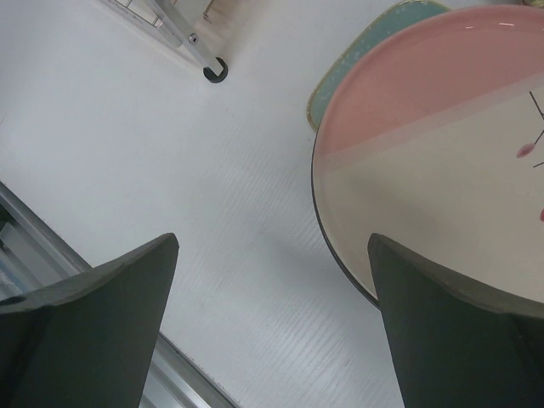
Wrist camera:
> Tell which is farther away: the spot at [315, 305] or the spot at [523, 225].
The spot at [315, 305].
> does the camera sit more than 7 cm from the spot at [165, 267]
Yes.
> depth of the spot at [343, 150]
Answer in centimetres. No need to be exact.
Approximately 22 cm.
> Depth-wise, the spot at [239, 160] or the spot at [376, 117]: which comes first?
The spot at [376, 117].
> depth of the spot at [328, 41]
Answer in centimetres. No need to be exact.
Approximately 30 cm.
